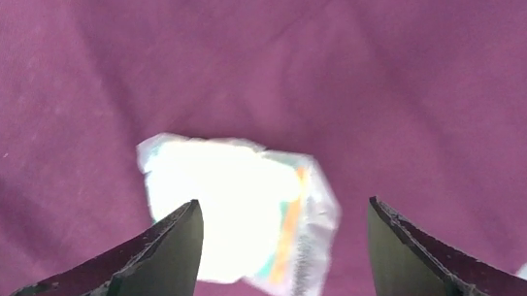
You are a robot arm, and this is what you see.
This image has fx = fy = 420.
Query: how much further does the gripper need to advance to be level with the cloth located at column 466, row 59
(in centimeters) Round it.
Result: roughly 11 centimeters
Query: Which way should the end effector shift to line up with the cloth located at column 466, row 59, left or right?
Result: right
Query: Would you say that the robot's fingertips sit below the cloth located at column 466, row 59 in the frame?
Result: yes
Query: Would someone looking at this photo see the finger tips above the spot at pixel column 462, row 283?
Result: yes
